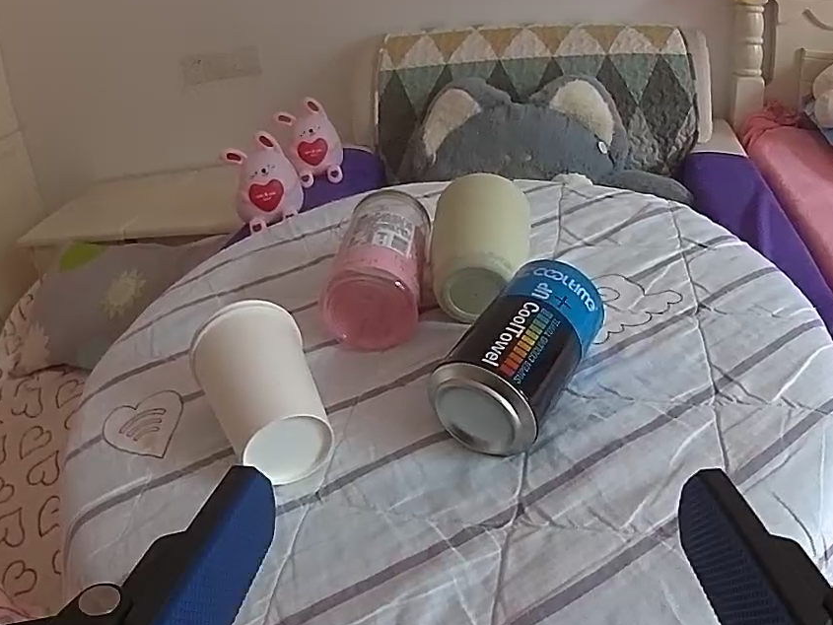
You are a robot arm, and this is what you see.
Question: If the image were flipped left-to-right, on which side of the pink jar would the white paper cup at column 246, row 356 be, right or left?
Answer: right

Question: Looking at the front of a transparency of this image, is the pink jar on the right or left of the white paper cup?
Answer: right

